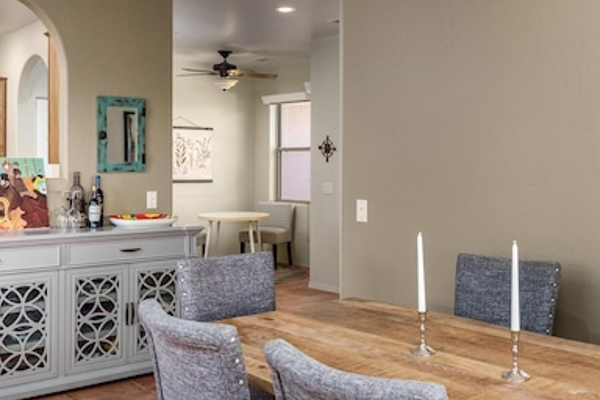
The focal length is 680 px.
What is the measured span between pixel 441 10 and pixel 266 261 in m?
1.39

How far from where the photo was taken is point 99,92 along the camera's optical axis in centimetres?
429

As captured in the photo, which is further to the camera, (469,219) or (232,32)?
(232,32)

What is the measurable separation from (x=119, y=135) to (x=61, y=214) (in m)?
0.63

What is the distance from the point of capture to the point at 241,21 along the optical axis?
243 inches

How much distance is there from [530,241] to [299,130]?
6.51 m

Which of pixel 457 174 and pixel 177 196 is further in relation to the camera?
pixel 177 196

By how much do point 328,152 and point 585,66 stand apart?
4660 mm

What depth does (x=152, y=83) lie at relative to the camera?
454 centimetres

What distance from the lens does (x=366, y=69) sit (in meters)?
3.46

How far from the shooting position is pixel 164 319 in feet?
5.67

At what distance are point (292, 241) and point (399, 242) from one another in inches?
215

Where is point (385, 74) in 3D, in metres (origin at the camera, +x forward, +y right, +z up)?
(3.35, 0.42, 0.62)

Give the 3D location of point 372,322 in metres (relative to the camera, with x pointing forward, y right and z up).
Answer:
(2.39, 0.25, -0.43)

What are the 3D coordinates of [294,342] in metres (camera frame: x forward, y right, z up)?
(2.11, -0.02, -0.44)

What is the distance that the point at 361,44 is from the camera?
348cm

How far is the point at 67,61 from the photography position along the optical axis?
13.7 feet

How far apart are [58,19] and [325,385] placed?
357 centimetres

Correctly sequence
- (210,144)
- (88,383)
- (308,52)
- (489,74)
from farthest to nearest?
(210,144) > (308,52) > (88,383) > (489,74)

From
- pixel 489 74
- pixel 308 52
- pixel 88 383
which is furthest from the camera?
pixel 308 52

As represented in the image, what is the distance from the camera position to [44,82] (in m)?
6.97

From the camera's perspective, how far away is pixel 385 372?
5.90 feet

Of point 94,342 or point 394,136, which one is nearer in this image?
point 394,136
